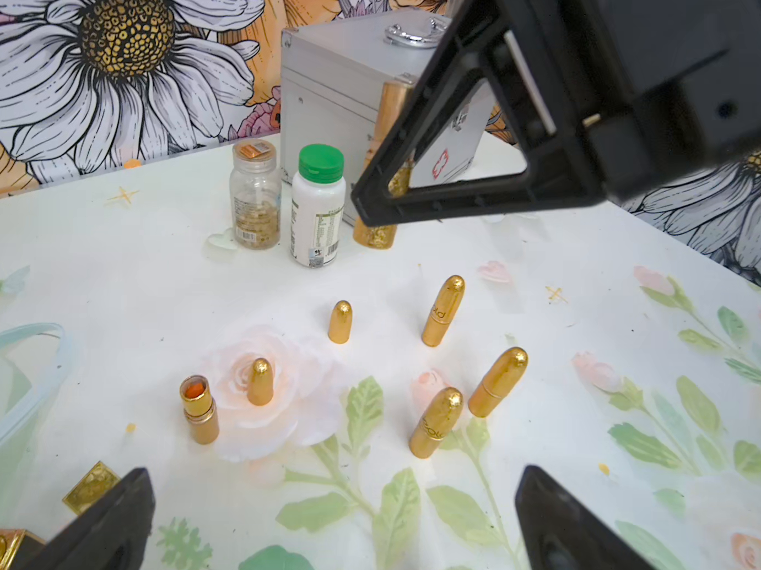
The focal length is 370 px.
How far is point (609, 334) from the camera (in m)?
0.381
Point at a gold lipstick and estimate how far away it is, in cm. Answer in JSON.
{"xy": [503, 375], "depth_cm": 26.2}
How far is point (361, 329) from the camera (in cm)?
34.4
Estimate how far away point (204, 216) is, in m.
0.423
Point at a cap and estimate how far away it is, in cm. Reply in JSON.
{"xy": [319, 157], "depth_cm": 32.6}
